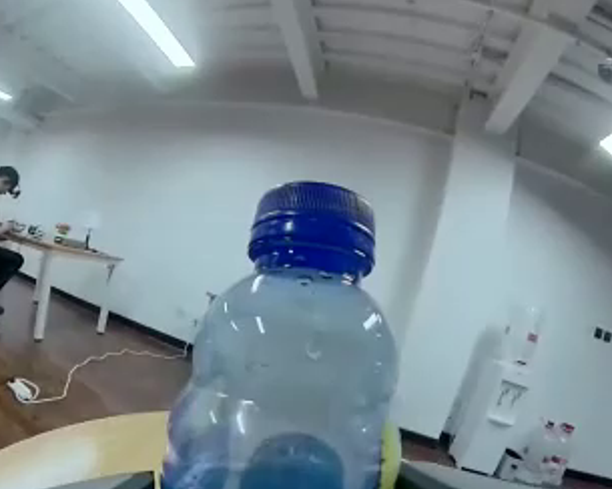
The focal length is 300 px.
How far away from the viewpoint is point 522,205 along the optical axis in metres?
2.38

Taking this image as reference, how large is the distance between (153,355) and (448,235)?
2529mm

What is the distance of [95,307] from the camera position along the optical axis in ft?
9.58

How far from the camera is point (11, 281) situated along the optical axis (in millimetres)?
2857

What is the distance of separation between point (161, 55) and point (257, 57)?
98.7cm

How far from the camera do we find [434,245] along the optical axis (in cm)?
225.4

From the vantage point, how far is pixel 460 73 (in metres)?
2.26

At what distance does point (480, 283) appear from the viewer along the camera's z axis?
7.085 ft

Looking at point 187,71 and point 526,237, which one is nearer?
point 526,237

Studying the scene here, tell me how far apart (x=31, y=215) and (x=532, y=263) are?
18.662ft

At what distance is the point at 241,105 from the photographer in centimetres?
288.3

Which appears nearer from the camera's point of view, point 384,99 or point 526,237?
point 526,237

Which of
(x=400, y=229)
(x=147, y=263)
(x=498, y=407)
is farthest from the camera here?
(x=147, y=263)

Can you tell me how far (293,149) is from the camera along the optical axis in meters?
2.77

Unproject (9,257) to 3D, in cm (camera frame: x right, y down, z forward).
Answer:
(-216.5, -3.2, 167.9)

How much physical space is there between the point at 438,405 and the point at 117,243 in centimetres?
343.6

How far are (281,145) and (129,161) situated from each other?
1719mm

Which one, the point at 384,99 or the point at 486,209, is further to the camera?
the point at 384,99

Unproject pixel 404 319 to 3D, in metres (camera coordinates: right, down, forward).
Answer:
(0.807, 0.585, 2.384)

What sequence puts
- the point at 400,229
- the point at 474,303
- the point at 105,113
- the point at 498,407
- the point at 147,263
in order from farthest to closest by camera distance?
the point at 105,113 > the point at 147,263 > the point at 400,229 > the point at 474,303 > the point at 498,407

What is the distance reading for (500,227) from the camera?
220.6cm

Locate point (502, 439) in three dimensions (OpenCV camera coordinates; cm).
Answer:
(148.8, 132.7, 173.8)

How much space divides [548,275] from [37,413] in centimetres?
356.4
